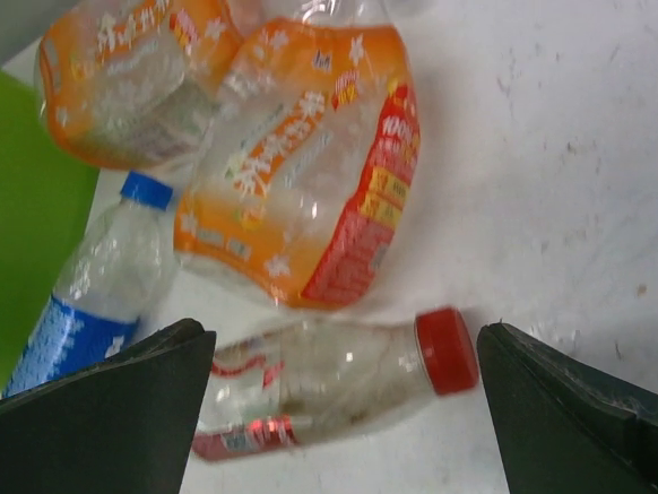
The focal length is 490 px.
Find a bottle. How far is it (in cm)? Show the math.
Pixel: (112, 279)
Edge pixels: (61, 275), (137, 325)
Apparent span = sqrt((137 - 61)^2 + (325 - 275)^2) = 91 px
Physical span: about 5.7 cm
Depth = focal length * physical span / apparent span = 490 * 5.7 / 91 = 30.7 cm
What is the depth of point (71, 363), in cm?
30.5
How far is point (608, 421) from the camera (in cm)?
7.7
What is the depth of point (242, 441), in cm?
23.0
